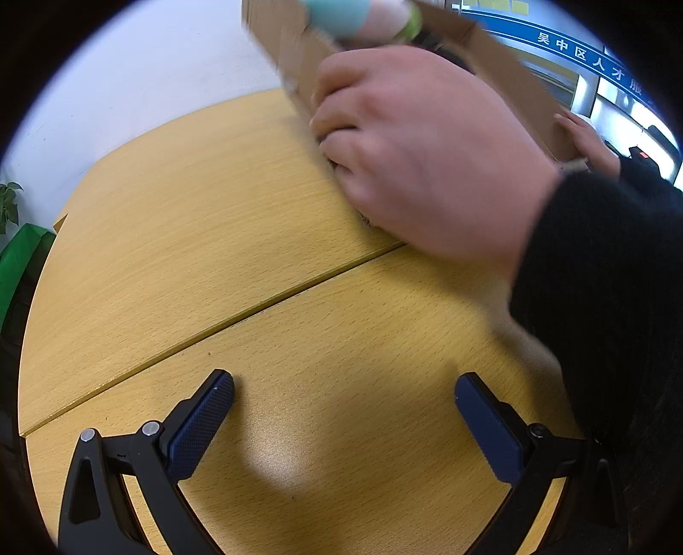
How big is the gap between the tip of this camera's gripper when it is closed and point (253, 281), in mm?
64

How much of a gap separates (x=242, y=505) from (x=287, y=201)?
0.611 feet

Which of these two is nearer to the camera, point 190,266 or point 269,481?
point 269,481

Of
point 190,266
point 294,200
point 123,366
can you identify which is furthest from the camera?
point 294,200

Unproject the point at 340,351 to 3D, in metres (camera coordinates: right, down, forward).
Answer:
(-0.001, 0.025, 0.114)

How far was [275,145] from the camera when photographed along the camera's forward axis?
0.252 meters

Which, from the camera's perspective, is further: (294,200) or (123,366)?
(294,200)

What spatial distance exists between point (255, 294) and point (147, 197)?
200 millimetres

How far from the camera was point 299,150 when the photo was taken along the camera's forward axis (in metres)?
0.239

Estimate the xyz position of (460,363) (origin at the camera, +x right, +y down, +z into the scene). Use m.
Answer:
(0.056, 0.032, 0.112)

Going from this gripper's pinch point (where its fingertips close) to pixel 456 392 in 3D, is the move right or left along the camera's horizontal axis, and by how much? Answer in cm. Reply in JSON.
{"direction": "right", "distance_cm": 5.1}

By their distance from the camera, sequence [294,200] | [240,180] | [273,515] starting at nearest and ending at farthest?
[273,515]
[294,200]
[240,180]

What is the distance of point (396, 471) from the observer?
0.295 feet

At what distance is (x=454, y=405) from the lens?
0.340ft

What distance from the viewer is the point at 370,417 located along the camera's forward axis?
101mm

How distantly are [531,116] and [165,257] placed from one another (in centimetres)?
57.0

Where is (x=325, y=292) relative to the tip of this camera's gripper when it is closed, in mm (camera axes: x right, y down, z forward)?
(-8, -36, 2)

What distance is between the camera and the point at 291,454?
9.2 centimetres

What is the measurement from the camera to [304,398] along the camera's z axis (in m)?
0.101

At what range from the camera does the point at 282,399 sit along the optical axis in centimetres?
10.1

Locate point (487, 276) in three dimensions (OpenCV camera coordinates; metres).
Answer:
(0.090, -0.012, 0.144)

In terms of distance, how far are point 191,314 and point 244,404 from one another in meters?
0.058

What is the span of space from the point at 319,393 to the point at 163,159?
0.382m

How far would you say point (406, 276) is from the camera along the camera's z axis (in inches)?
5.54

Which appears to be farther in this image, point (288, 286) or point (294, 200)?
point (294, 200)

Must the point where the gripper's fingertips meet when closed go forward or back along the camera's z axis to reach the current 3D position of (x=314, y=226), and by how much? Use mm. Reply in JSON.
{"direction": "forward", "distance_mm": 31}

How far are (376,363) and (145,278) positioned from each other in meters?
0.151
